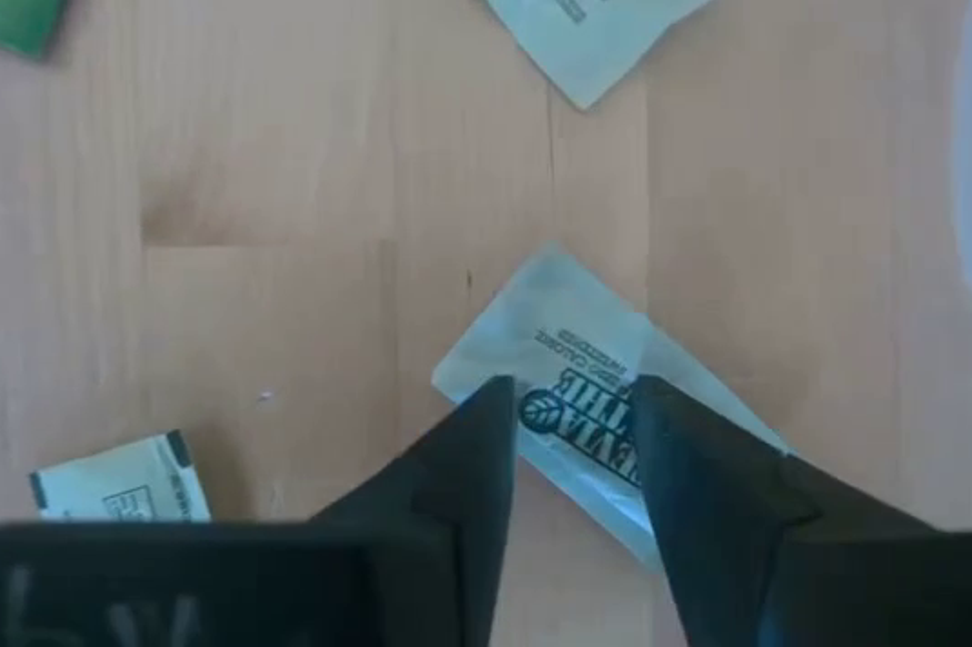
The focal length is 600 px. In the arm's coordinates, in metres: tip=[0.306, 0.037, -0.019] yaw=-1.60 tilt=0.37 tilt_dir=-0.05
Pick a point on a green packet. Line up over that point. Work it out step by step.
Green packet: pixel (22, 29)
Spot straight below the gripper: (576, 419)
Offset right in the picture ≈ -0.096 m
Offset up in the picture ≈ 0.067 m
Picture right, in the arm's axes = (cos(yaw), sin(yaw)) = (cos(-1.60), sin(-1.60)) = (-0.029, -1.000)
Picture up, in the arm's axes = (-sin(yaw), cos(yaw)) = (1.000, -0.029)
Move = offset right * picture right + offset up * picture up = -0.096 * (-0.029, -1.000) + 0.067 * (1.000, -0.029) = (0.070, 0.094) m
Goal = tip + move = (0.306, 0.037) + (0.070, 0.094) = (0.376, 0.131) m
Distance to move = sqrt(0.070^2 + 0.094^2) = 0.117 m
Lined up before the move (within 0.02 m)? 0.117 >= 0.02, so no
